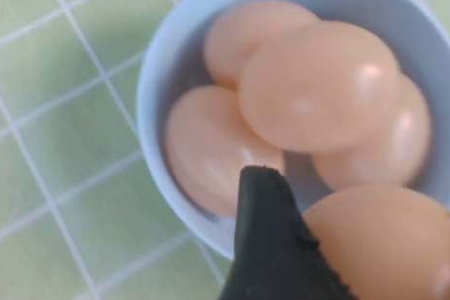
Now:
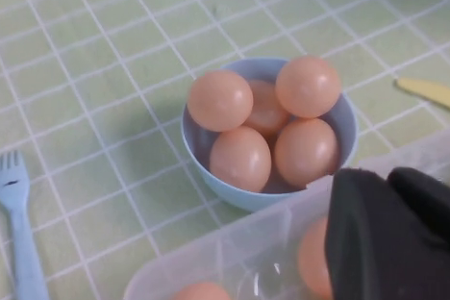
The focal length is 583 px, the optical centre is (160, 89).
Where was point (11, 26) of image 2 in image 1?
out of view
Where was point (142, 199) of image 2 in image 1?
[82, 224]
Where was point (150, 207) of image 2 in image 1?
[96, 239]
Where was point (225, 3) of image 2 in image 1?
out of view
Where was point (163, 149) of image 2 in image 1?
[113, 123]
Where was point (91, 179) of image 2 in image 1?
out of view
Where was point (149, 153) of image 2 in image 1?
[89, 131]
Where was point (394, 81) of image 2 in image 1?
out of view
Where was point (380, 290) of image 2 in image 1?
on the gripper
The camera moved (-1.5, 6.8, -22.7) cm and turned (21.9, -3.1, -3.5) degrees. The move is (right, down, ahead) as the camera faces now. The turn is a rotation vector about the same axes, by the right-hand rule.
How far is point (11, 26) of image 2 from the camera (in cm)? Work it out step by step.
In image 1: out of view, so can't triangulate
Depth by eye ≈ 59.9 cm
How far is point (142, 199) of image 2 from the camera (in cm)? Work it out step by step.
In image 1: (82, 224)
Lens distortion: small
With the camera's turn undone = (82, 224) rotated by (-21.9, 3.1, 3.5) degrees = (86, 489)
Shift in y = 489 − 199 = 290 px
Pixels from centre = 489 − 89 = 400 px
Depth = (focal length × move down − pixels from centre × move ahead) / shift = (583 × 6.8 − 400 × (-22.7)) / 290 = (3964.4 − (-9080)) / 290 = 13044.4 / 290 = 45.0 cm
